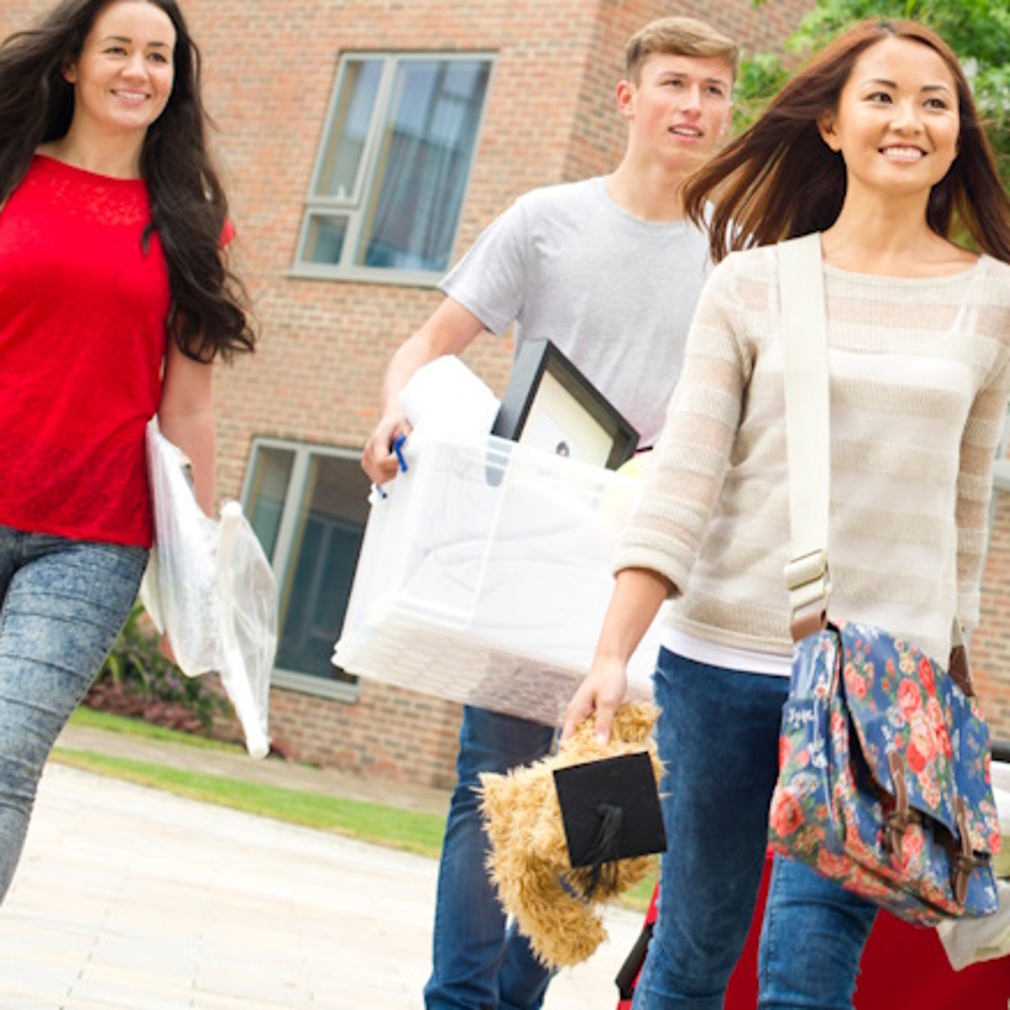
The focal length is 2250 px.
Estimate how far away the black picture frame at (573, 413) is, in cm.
447.7
